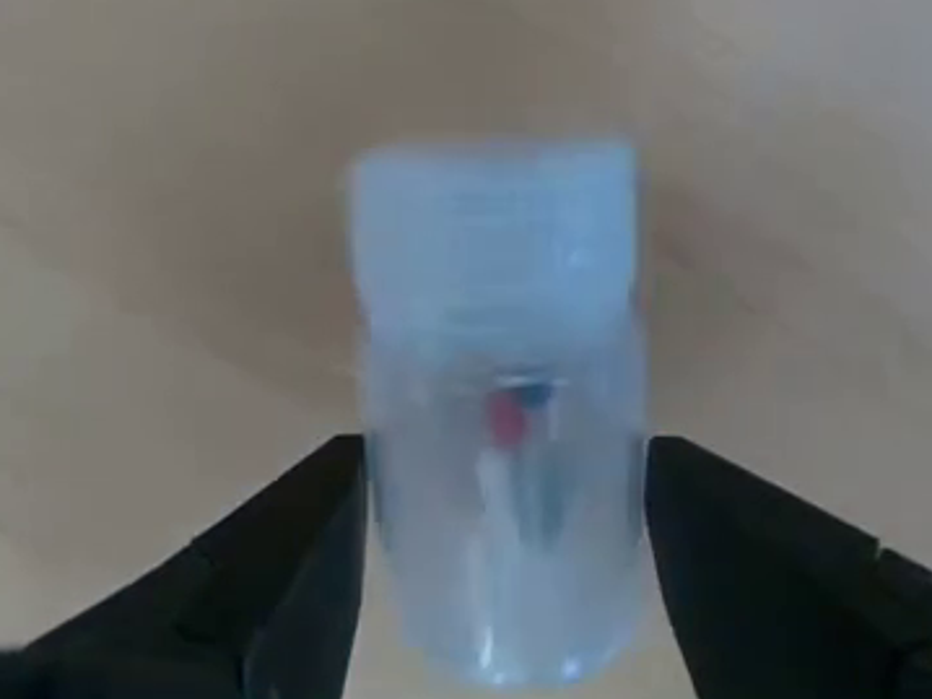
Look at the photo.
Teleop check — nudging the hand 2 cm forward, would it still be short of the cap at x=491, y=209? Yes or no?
no

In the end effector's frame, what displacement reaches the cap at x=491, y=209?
0.4 cm to the left, then 3.1 cm up, then 0.9 cm forward

